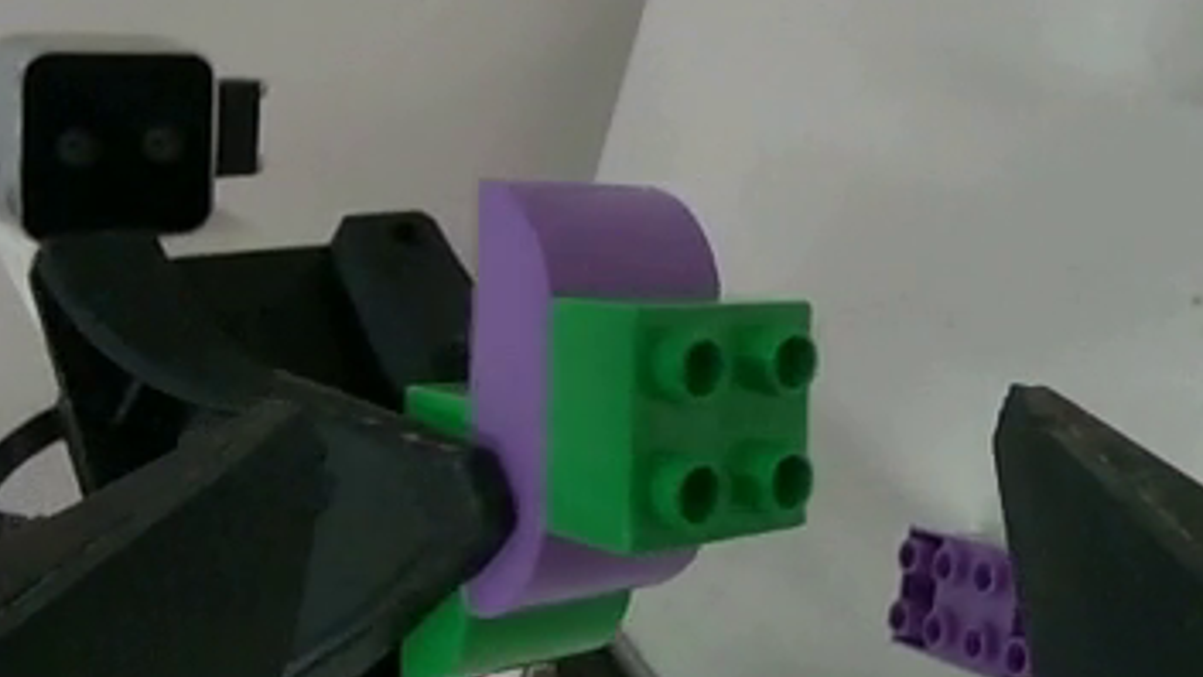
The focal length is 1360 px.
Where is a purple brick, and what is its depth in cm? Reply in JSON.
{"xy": [958, 613], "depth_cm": 33.7}
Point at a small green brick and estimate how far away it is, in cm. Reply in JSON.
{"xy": [678, 405], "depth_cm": 17.7}
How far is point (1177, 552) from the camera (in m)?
0.094
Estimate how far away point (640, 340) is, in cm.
17.4
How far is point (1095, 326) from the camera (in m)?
0.372
